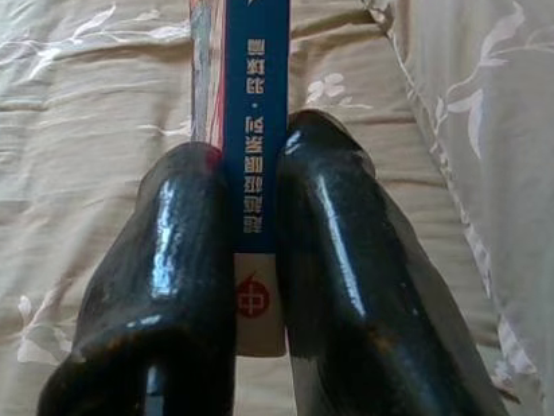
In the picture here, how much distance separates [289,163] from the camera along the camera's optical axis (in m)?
0.077

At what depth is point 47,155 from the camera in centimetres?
50.6

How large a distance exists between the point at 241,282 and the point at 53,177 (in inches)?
17.92

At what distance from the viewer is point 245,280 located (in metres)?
0.084

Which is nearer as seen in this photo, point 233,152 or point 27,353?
point 233,152

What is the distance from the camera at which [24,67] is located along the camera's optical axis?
23.03 inches

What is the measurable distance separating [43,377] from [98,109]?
0.286 meters

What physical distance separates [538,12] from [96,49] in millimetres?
453

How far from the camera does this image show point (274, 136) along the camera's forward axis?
0.082 meters

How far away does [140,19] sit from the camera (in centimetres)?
63.6

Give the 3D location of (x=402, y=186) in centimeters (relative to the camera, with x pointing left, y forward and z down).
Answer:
(-10.9, 48.1, -1.9)

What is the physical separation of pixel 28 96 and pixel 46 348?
302 mm

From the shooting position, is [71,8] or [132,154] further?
[71,8]

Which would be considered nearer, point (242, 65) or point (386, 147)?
point (242, 65)

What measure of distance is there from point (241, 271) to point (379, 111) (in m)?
0.481

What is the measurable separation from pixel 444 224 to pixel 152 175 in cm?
40.3

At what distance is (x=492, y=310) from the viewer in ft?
1.265

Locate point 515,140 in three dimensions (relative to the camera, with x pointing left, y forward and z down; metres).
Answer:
(-0.171, 0.399, -0.049)

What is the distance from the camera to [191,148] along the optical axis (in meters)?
0.079

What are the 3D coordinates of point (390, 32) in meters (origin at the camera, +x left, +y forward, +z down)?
(-0.123, 0.595, -0.192)

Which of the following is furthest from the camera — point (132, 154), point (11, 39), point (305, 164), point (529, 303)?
point (11, 39)

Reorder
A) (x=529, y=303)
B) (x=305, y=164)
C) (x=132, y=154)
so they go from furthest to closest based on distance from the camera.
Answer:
(x=132, y=154) > (x=529, y=303) > (x=305, y=164)

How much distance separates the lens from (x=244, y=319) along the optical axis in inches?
3.31
